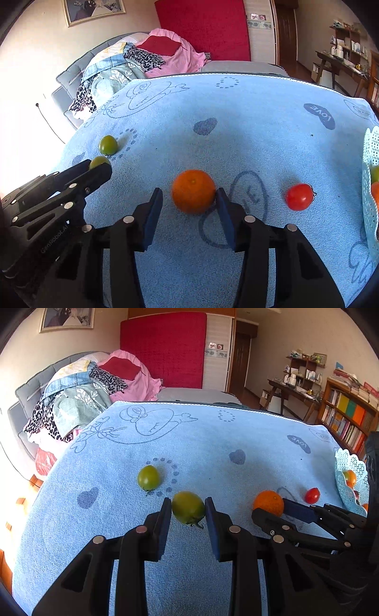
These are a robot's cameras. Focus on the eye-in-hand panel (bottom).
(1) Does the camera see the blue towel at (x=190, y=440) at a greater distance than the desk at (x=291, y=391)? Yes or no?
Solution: no
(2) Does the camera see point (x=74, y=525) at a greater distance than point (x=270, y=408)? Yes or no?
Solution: no
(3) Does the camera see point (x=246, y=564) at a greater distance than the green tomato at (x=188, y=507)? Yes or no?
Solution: no
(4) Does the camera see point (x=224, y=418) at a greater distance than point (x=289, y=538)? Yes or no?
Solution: yes
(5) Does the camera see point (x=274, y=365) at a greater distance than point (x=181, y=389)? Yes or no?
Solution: yes
